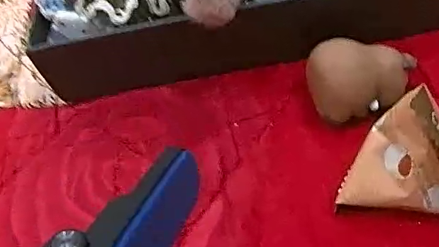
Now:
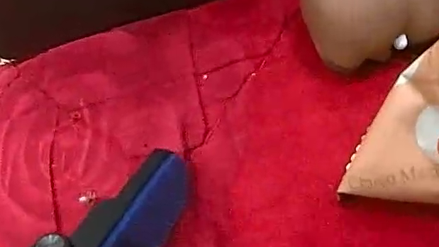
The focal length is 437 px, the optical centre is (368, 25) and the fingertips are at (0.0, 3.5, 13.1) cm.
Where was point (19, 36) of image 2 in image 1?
[84, 85]
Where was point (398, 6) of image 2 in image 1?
[373, 81]
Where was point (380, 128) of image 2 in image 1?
[362, 159]
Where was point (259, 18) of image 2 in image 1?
[275, 85]
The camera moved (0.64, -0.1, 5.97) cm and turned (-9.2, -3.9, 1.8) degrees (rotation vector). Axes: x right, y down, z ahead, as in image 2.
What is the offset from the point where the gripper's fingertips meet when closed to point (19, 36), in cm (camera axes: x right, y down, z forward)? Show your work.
Same point in image 1: (84, 85)
Lens distortion: too large to triangulate
Depth by eye ≈ 11.9 cm
Right of the camera ≈ -12.5 cm
Down from the camera ≈ 0.4 cm
Offset = (right, down, depth) − fingertips = (-12.5, 0.4, 11.9) − (0.0, 3.5, 13.1) = (-12.5, -3.1, -1.2) cm
Would the fingertips close on that exact spot? no
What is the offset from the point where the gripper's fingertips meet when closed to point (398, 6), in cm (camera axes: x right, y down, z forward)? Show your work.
Same point in image 1: (373, 81)
Lens distortion: small
With the camera's turn undone = (373, 81) rotated by (9.2, 3.9, -1.8) degrees = (403, 10)
Parallax in x = 403 − 398 = 5 px, too small to triangulate
Depth by eye ≈ 11.3 cm
Right of the camera = (x − centre x) × depth / focal length = (398 − 368) × 11.3 / 437 = 0.8 cm
Down from the camera = (y − centre y) × depth / focal length = (6 − 25) × 11.3 / 437 = -0.5 cm
Offset = (right, down, depth) − fingertips = (0.8, -0.5, 11.3) − (0.0, 3.5, 13.1) = (0.8, -4.0, -1.8) cm
Would the fingertips close on that exact spot? no
